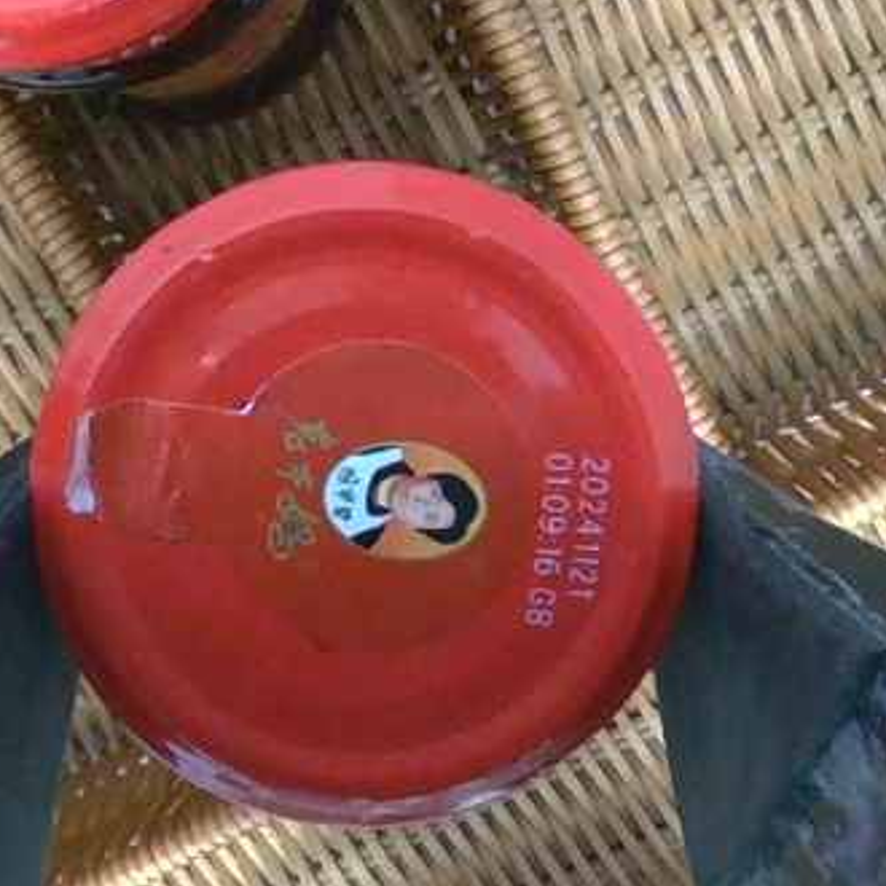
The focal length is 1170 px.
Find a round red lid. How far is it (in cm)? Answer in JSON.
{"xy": [366, 481], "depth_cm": 11.0}
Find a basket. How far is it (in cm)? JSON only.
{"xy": [761, 4], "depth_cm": 25.2}
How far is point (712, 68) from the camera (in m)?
0.256
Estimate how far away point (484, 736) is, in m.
0.111
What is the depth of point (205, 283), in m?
0.110
